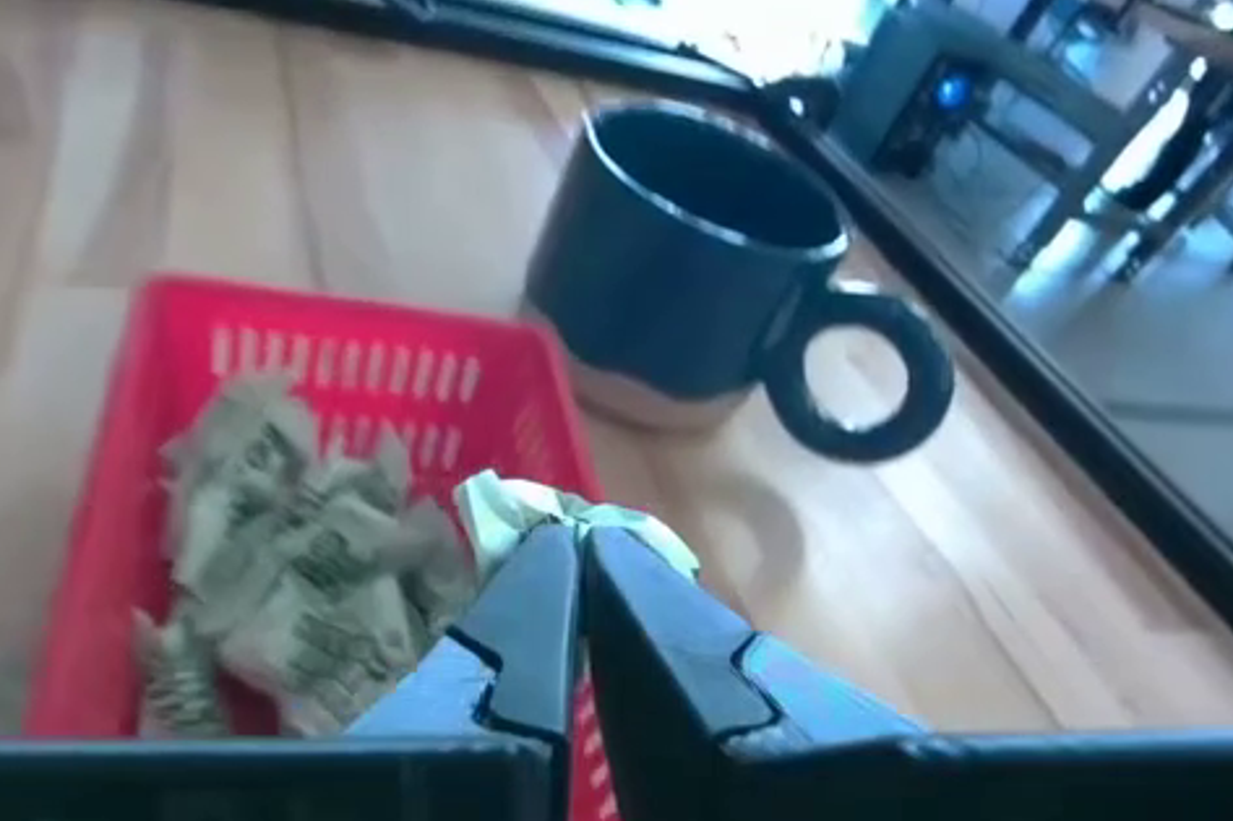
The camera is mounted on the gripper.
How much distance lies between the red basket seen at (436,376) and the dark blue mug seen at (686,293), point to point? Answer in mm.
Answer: About 91 millimetres.
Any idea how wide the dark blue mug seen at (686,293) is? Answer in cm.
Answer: It measures about 14.7 centimetres.
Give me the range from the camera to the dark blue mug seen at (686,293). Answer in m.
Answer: Depth: 0.279 metres.
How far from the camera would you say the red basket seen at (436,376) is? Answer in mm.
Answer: That's 246 millimetres.
